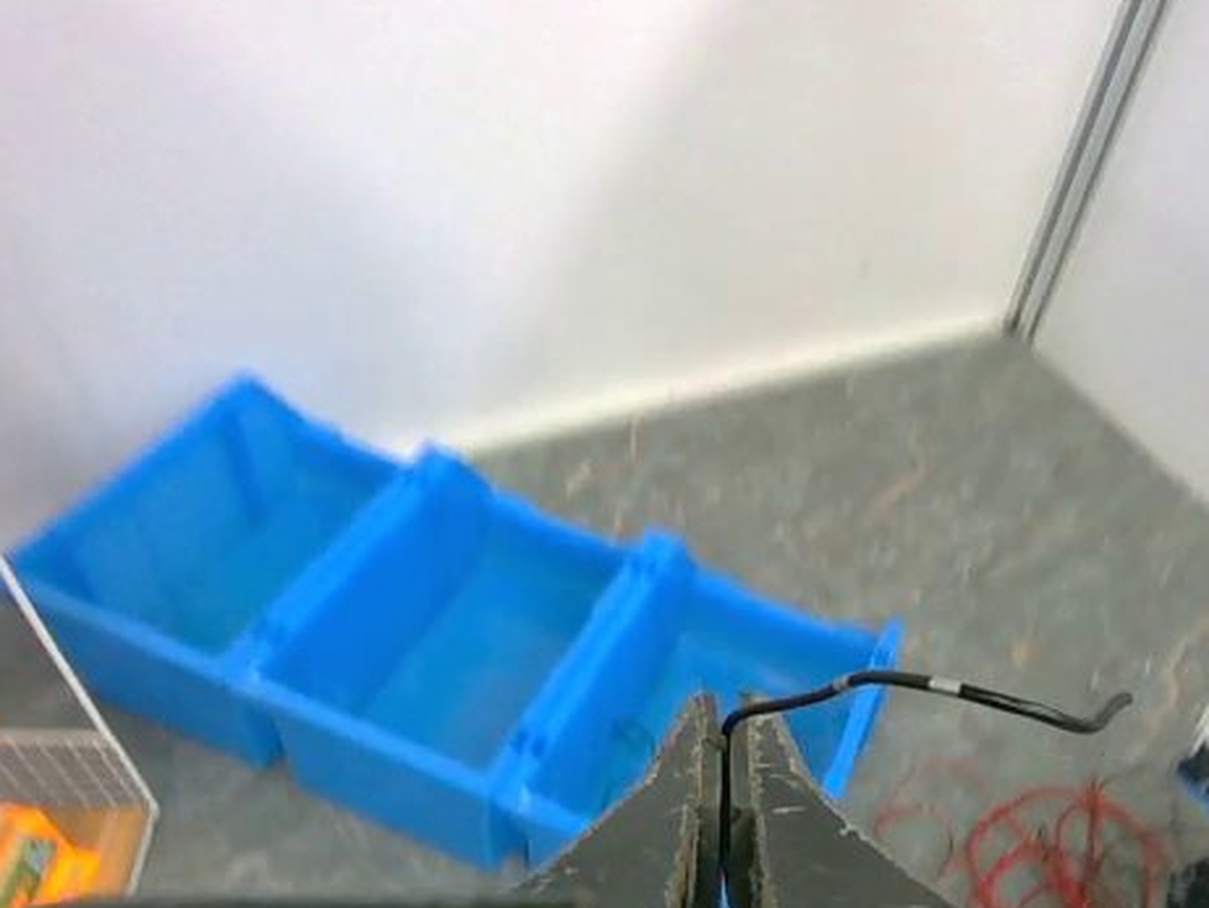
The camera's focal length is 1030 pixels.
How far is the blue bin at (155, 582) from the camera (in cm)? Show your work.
Actual size ~ 21.9 cm
Edge pixels: (122, 704), (258, 386)
Size in pixels = sqrt((258 - 122)**2 + (704 - 386)**2) = 346 px
Depth = focal length * actual size / size in pixels = 1030 * 21.9 / 346 = 65.2 cm
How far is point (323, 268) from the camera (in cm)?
67.1
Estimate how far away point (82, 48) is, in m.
0.526
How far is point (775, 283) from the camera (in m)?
0.876
